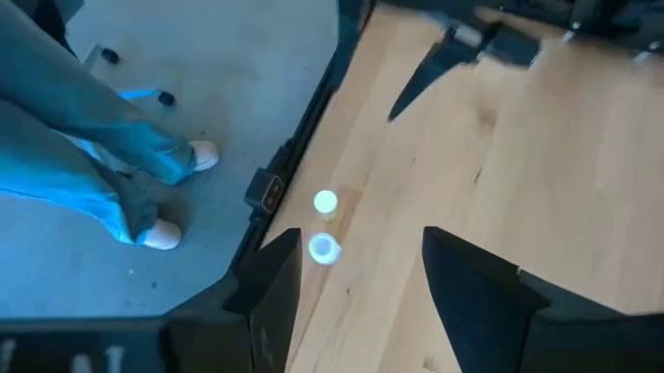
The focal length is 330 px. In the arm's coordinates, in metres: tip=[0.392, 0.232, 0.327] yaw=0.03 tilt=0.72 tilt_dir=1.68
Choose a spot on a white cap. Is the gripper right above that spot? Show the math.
White cap: at (324, 247)
Where the gripper would land: (357, 290)
Gap right in the image ≈ -0.037 m
Gap up in the image ≈ 0.044 m
Image right, in the arm's axes = (cos(yaw), sin(yaw)) = (cos(0.03), sin(0.03)) = (1.000, 0.030)
Image up, in the arm's axes = (-sin(yaw), cos(yaw)) = (-0.030, 1.000)
Move = gap right × image right + gap up × image up = -0.037 × (1.000, 0.030) + 0.044 × (-0.030, 1.000) = (-0.038, 0.043) m
Goal = tip + move = (0.392, 0.232) + (-0.038, 0.043) = (0.354, 0.275) m
Distance to move = √((-0.038)² + 0.043²) = 0.057 m
Lined up (within 0.02 m)? 0.057 ≥ 0.02, so no
